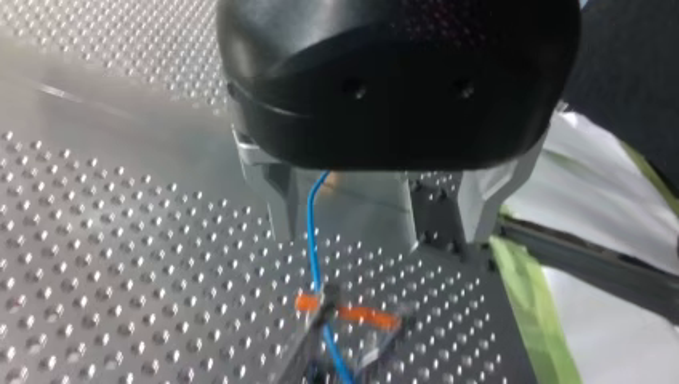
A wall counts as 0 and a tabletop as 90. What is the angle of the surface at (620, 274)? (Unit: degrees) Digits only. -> 90
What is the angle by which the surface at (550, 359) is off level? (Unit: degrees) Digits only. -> 0
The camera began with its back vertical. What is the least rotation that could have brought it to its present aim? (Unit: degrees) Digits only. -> 36
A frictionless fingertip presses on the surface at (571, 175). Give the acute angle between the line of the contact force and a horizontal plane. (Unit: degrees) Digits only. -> 88
